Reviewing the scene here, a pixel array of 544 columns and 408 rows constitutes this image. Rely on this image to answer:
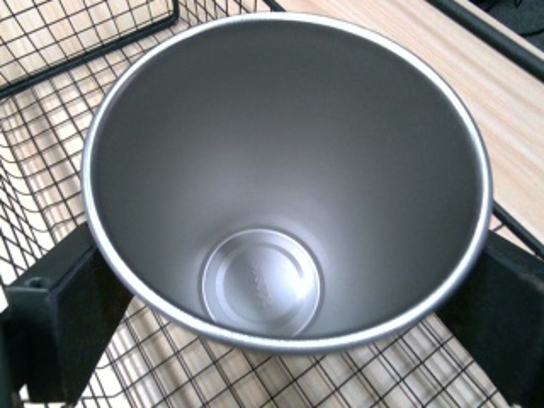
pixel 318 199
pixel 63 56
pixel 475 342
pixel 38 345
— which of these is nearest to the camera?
pixel 38 345

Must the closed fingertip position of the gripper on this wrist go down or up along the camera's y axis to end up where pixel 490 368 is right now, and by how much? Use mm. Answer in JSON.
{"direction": "down", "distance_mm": 26}

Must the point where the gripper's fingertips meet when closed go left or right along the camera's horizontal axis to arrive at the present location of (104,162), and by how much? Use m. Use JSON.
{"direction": "left", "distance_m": 0.032}

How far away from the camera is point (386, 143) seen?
0.087 m

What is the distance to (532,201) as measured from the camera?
0.213 meters

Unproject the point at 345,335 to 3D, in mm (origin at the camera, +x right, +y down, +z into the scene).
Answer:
(10, 19, 53)

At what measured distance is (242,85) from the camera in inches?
3.44

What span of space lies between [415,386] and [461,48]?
223 mm

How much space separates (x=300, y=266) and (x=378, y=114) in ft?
0.188

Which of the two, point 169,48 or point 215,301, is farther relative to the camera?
point 215,301

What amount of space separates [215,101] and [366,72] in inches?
1.37

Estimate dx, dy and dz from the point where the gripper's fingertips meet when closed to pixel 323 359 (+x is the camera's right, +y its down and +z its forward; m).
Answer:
(0.024, 0.063, 0.055)

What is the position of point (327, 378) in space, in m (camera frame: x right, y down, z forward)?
(0.024, 0.077, 0.164)

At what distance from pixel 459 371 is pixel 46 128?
0.839ft

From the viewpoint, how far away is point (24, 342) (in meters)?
0.057

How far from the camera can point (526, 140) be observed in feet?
0.762

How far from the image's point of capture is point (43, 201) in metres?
0.193

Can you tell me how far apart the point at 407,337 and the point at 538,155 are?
139 millimetres

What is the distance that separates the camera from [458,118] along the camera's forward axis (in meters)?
0.073

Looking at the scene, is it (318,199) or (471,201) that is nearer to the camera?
(471,201)

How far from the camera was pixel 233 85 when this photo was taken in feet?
0.285

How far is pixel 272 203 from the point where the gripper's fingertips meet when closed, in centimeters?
0.7

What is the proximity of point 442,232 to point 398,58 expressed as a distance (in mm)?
36

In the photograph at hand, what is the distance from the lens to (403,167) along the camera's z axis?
0.280 feet

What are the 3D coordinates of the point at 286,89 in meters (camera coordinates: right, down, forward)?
(0.003, -0.028, 0.090)

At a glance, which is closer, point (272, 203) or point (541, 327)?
point (541, 327)

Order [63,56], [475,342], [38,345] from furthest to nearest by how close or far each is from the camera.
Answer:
1. [63,56]
2. [475,342]
3. [38,345]
